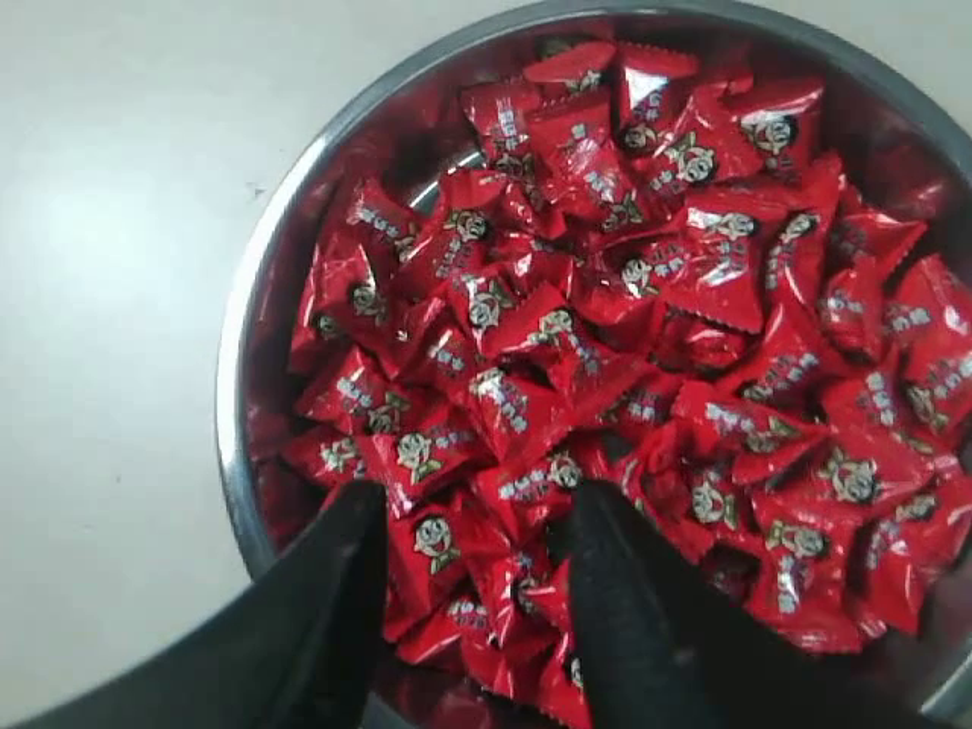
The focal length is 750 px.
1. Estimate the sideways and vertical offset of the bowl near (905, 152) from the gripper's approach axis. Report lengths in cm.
The sideways and vertical offset from the gripper's axis to the bowl near (905, 152) is 12.5cm to the right and 4.4cm up.
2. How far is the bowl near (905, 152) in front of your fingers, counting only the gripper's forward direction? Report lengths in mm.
Around 121mm to go.
